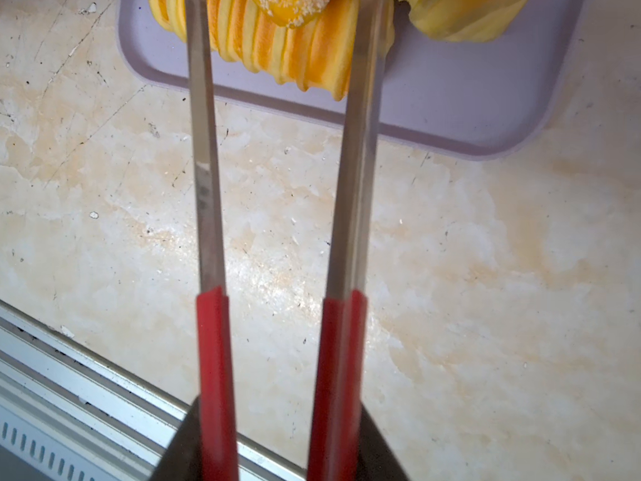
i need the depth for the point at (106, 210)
27.2 cm
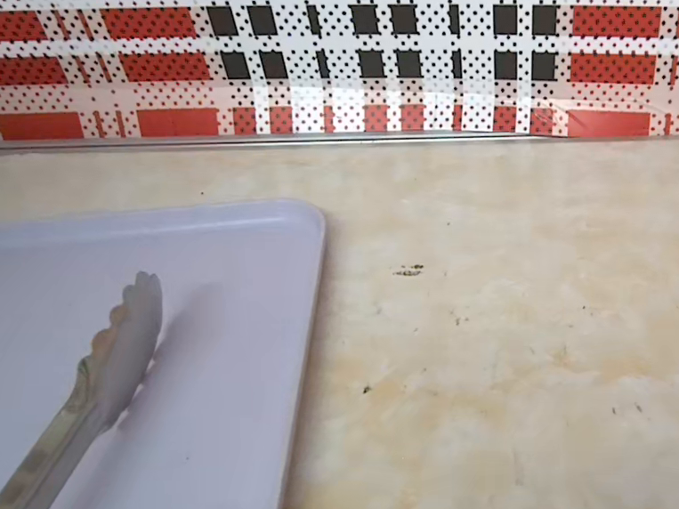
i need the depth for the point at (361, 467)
24.6 cm
